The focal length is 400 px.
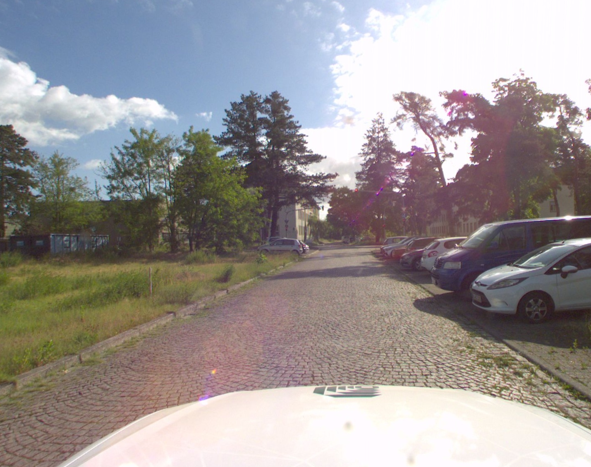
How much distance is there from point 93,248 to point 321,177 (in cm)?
3050

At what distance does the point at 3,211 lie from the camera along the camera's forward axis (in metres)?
60.0

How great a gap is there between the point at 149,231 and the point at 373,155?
52.5 meters

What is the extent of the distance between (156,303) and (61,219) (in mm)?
60910

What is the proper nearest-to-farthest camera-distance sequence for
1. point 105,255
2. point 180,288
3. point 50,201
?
point 180,288
point 105,255
point 50,201

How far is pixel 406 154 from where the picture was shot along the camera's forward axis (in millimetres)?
70364

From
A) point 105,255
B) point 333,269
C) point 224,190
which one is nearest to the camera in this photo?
point 333,269

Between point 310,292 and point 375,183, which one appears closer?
point 310,292

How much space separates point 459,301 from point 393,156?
68501 mm

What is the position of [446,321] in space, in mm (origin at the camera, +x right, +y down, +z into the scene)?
(2899, 1647, 7335)

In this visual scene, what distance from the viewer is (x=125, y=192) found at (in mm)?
31287

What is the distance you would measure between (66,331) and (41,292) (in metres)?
4.82

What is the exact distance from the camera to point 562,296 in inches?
265

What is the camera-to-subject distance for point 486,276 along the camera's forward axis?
7.59 meters

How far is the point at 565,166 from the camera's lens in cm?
6425

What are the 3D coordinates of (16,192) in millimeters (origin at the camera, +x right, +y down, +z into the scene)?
(-42758, -6291, 68018)

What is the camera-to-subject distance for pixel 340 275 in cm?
1578

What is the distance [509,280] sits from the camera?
698 cm

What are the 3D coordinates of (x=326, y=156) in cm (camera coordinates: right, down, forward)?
(460, -1049, 5510)

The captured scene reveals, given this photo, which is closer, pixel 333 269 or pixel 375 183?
pixel 333 269

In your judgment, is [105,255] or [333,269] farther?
[105,255]

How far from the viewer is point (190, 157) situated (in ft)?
103

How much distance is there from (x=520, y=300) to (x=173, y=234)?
30.4m
